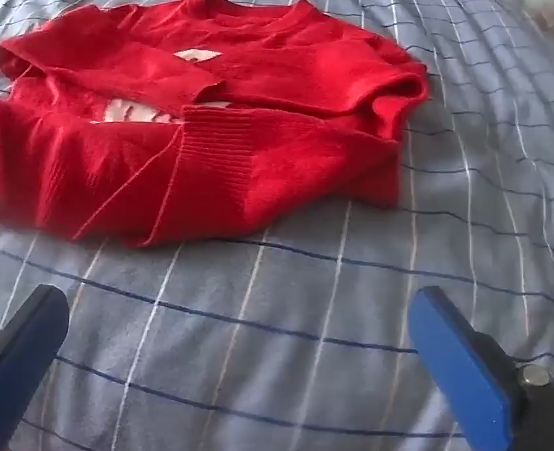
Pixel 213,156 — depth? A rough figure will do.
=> About 25 centimetres.
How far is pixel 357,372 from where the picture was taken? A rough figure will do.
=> About 22 centimetres.
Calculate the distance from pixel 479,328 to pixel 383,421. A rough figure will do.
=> About 8 centimetres.
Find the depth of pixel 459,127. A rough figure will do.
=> About 35 centimetres.
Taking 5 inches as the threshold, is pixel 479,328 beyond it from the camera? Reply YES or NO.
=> YES.
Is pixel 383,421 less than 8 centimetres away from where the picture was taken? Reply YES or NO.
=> NO.
